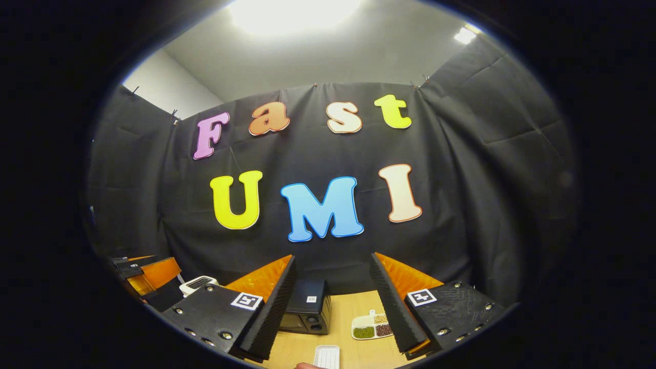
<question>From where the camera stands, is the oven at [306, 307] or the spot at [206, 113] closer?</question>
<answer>the oven at [306, 307]</answer>
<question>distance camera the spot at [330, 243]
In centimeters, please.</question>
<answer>~69.1 cm</answer>
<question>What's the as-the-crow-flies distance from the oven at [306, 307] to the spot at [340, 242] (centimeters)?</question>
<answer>~37.5 cm</answer>
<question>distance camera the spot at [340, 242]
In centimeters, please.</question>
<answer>~69.0 cm</answer>
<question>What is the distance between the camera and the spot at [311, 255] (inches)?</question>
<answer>~26.9 in</answer>
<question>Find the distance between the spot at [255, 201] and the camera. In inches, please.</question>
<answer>~28.1 in</answer>
